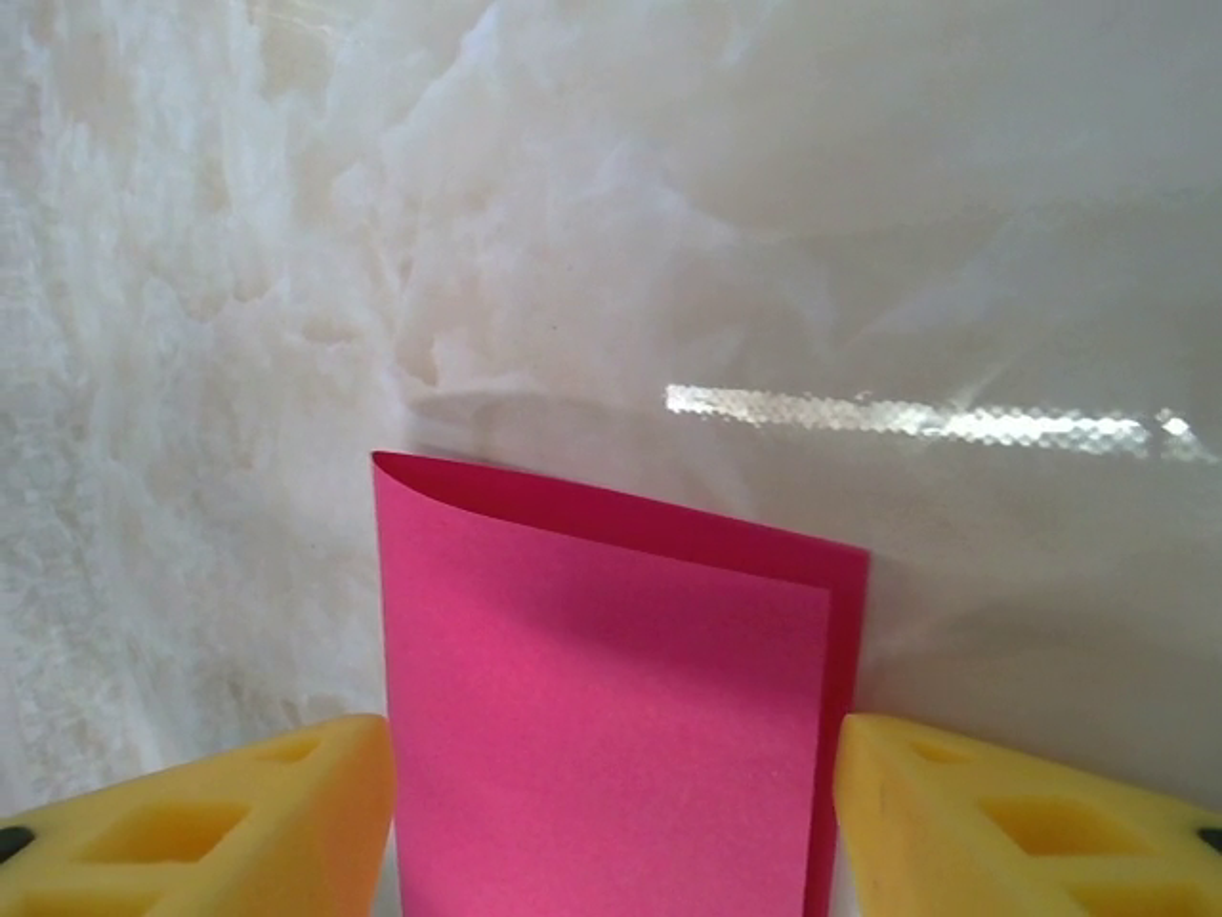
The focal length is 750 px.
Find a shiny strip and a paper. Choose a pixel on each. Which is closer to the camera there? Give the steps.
Shiny strip: pixel (917, 419), depth ≈ 8.6 cm
Paper: pixel (600, 707), depth ≈ 11.2 cm
Depths: 8.6 < 11.2
Answer: shiny strip
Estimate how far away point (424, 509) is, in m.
0.125
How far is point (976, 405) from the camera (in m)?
0.082
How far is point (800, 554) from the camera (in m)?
0.095
